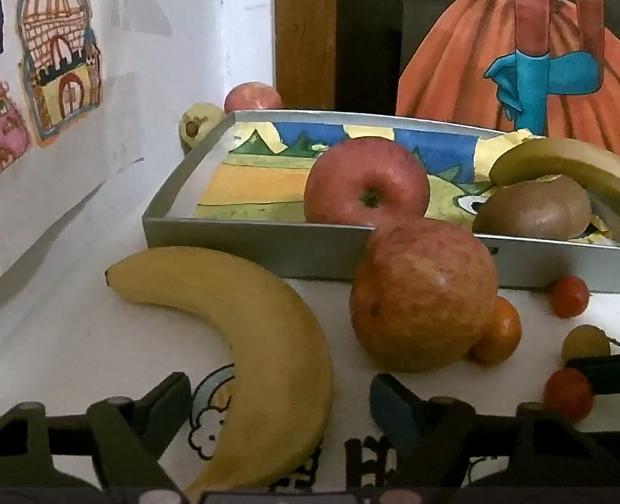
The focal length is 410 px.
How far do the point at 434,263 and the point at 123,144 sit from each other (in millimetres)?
254

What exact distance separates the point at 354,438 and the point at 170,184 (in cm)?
19.6

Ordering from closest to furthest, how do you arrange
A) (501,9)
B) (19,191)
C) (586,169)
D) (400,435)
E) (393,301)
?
(400,435) < (393,301) < (19,191) < (586,169) < (501,9)

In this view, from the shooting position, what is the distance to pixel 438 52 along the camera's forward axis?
64.4 centimetres

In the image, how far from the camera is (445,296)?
0.140m

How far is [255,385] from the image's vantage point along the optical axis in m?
0.137

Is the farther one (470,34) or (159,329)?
(470,34)

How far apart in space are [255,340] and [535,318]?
161mm

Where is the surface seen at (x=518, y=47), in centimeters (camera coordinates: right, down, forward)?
(38.6, -37.8, 61.2)

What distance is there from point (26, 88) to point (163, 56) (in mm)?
188

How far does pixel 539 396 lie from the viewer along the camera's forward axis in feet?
0.532

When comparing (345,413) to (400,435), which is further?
(345,413)

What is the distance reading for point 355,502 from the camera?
56mm

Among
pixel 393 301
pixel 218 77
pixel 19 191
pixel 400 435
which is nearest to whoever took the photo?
pixel 400 435

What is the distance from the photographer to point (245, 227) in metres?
0.208

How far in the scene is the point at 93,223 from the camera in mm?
256

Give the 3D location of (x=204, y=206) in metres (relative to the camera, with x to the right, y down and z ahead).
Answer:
(-0.078, -0.034, 0.299)

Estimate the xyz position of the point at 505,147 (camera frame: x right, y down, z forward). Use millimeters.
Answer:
(221, -121, 415)

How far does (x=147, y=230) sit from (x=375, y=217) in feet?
0.406

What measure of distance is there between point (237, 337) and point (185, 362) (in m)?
0.034

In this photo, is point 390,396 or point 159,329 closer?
point 390,396

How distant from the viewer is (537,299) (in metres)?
0.223

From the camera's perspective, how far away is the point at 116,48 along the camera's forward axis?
0.827 feet
